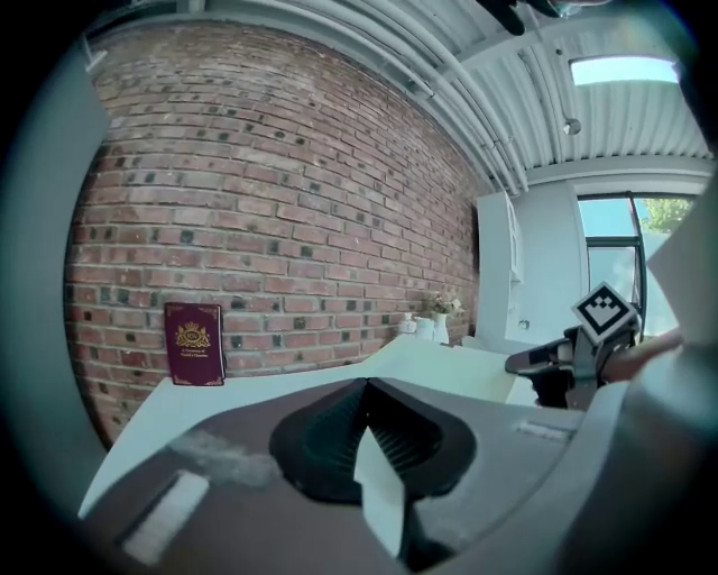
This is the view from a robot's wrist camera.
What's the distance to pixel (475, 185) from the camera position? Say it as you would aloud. One thousand three hundred fifty-one millimetres
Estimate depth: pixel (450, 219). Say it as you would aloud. One thousand twenty-nine millimetres
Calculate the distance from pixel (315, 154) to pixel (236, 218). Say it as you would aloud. Three hundred seventy millimetres
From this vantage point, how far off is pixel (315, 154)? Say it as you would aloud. Five hundred ten millimetres
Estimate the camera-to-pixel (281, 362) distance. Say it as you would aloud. Four hundred eighty-nine millimetres
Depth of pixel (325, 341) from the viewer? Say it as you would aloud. Five hundred seventy-eight millimetres
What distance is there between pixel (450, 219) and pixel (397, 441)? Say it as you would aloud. One thousand two hundred fifty-three millimetres
